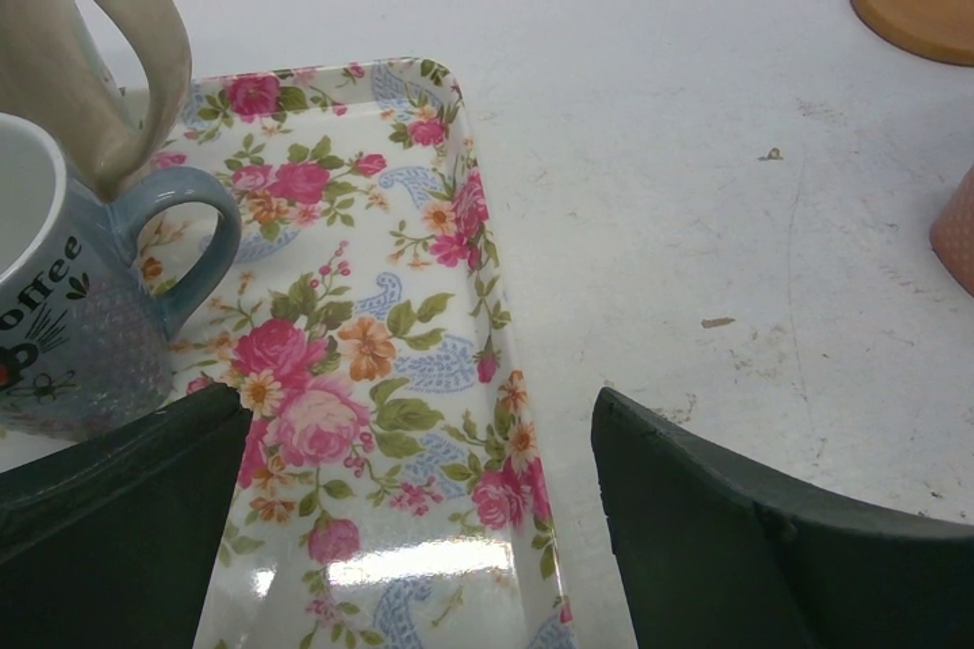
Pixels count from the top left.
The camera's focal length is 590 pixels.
[request] Would turning the camera to the right make the blue cup drift toward the edge of the frame?
(A) no
(B) yes
[reply] B
[request] Were the blue cup moved across to the gripper's other side, would it appear right of the gripper in the image?
(A) yes
(B) no
[reply] A
